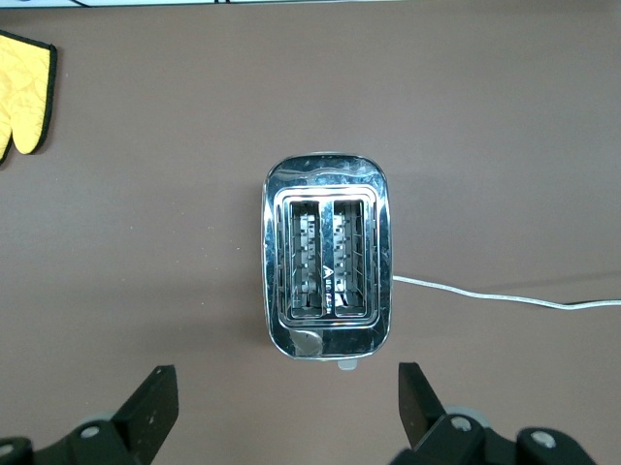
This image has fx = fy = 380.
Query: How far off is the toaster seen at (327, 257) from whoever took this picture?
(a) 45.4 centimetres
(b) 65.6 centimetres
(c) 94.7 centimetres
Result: a
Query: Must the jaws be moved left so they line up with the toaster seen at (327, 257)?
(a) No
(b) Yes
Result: a
